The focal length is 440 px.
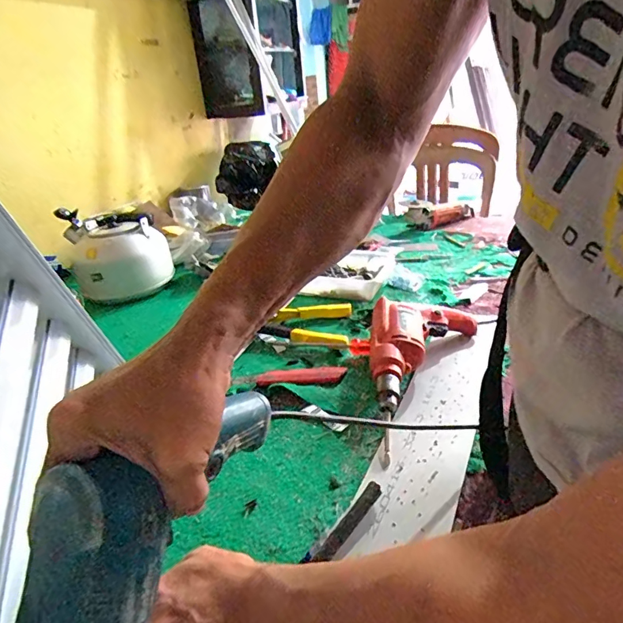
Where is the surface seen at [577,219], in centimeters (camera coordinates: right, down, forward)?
(14.7, -5.1, 24.6)

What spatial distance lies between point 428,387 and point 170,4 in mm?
1760

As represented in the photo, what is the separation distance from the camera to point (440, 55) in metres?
0.305

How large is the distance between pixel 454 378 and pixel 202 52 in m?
1.756

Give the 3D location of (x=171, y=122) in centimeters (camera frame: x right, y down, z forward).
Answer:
(-54.2, -73.2, 172.3)

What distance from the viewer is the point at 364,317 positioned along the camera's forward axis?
82.4cm

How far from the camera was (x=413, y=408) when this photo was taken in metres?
0.594

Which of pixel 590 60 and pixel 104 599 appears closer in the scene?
pixel 590 60

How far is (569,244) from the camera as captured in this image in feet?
0.849

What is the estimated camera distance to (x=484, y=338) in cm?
71.5

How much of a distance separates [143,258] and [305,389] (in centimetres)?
59.9

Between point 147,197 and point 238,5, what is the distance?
797mm

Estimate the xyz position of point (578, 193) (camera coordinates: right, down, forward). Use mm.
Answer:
(143, -63, 238)

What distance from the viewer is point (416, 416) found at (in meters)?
0.580

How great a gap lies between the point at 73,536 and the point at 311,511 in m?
0.304

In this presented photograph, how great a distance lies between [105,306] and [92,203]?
25.69 inches

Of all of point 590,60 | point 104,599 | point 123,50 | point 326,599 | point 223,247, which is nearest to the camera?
point 590,60

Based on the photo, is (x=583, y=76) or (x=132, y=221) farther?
(x=132, y=221)

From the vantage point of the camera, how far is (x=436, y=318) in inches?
28.10

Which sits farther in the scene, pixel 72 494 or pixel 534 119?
pixel 534 119

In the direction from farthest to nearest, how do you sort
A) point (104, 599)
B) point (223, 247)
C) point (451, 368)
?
1. point (223, 247)
2. point (451, 368)
3. point (104, 599)

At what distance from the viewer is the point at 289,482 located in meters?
0.510

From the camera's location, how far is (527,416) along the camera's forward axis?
39.3cm
